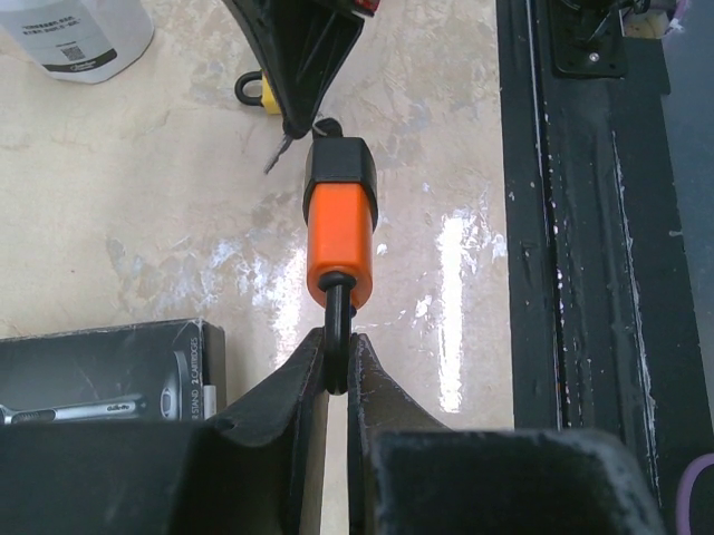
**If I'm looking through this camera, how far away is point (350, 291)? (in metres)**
0.122 metres

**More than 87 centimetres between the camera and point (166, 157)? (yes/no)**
no

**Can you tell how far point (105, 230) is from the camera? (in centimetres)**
36.3 centimetres

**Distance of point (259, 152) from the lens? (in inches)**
15.3 inches

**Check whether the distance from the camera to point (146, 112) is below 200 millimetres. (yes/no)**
no

